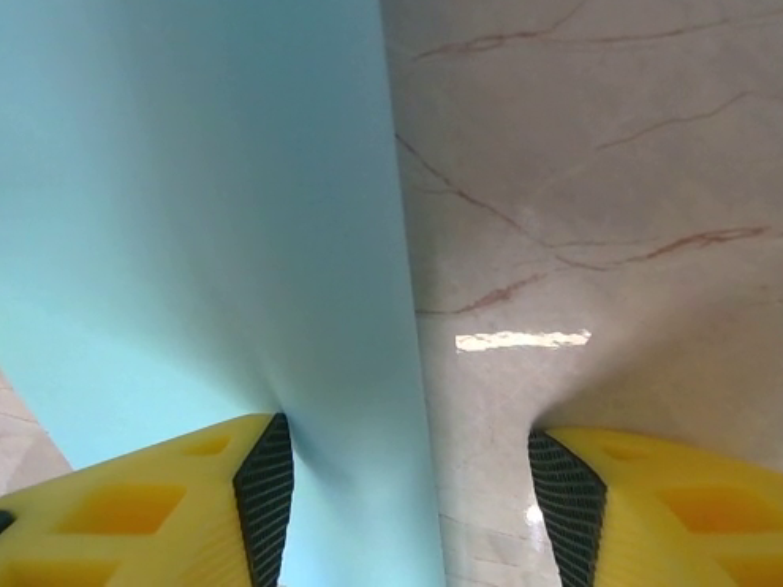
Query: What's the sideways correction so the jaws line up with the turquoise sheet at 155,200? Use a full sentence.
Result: The lateral offset of the turquoise sheet at 155,200 from the gripper fingertips is 3.2 centimetres left.
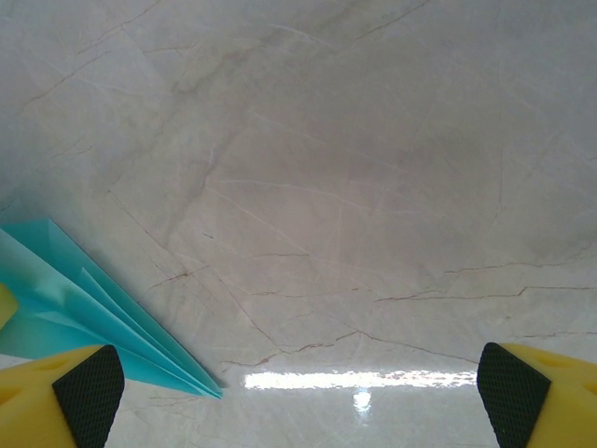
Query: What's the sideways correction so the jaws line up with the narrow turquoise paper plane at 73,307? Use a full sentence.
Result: The lateral offset of the narrow turquoise paper plane at 73,307 from the gripper fingertips is 11.6 centimetres left.
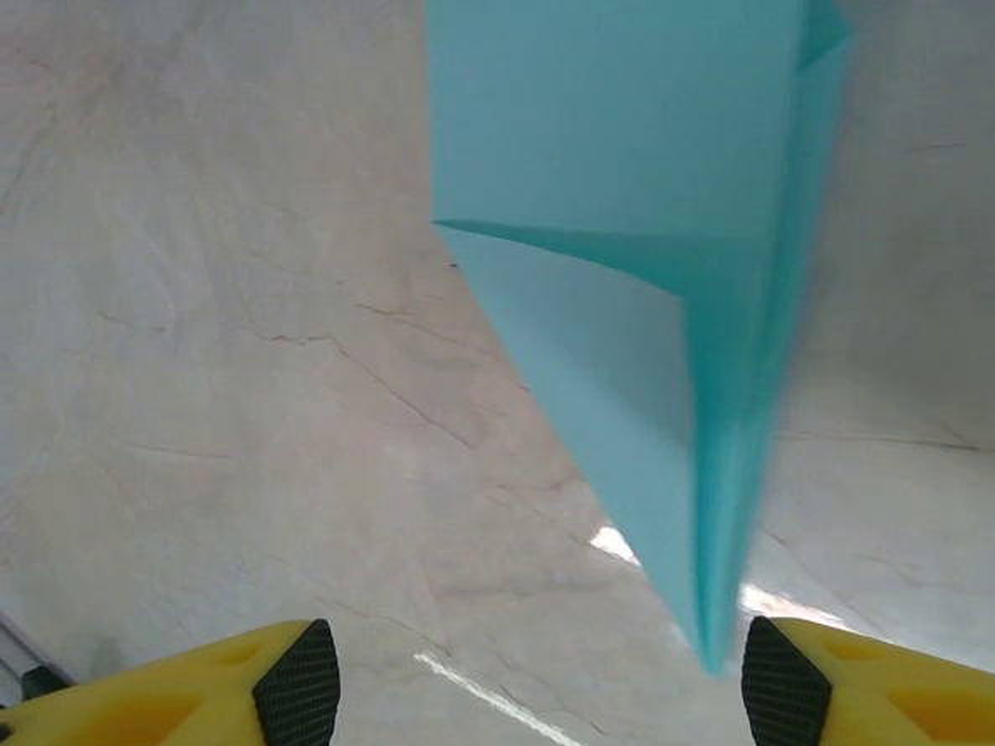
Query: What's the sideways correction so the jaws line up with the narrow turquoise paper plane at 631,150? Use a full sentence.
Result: The lateral offset of the narrow turquoise paper plane at 631,150 from the gripper fingertips is 2.0 centimetres right.
